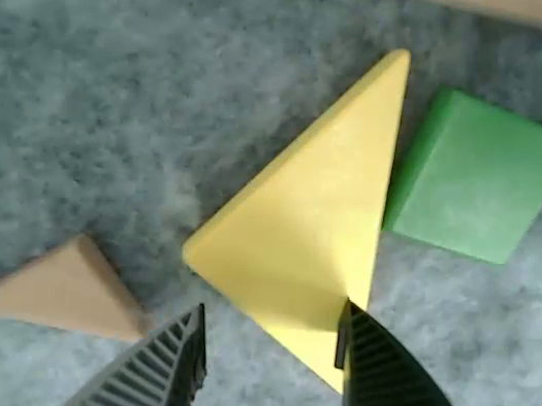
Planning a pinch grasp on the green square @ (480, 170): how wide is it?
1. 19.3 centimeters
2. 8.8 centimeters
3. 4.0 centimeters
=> 3
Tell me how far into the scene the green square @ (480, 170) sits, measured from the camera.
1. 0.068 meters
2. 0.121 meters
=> 2
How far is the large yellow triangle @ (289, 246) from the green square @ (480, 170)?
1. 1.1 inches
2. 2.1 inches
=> 2
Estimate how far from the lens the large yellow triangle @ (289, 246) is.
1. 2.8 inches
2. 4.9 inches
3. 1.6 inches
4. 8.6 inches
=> 2
